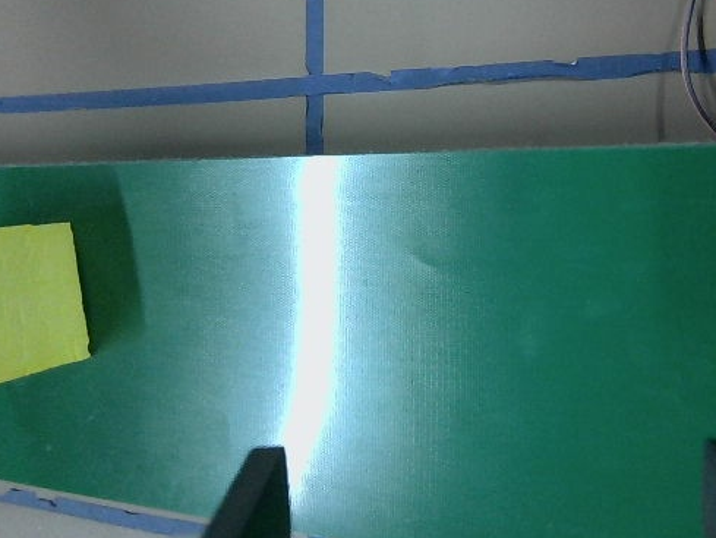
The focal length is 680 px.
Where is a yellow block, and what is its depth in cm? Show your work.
Pixel: (21, 302)
Opposite edges: (14, 225), (30, 374)
Span in the image = √((30 - 14)² + (374 - 225)²) = 150 px
Physical span ≈ 6.3 cm
Distance = focal length · physical span / span in the image = 680 · 6.3 / 150 = 28.6 cm
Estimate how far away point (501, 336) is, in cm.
24.7
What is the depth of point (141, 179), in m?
0.30
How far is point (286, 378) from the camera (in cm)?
27.4
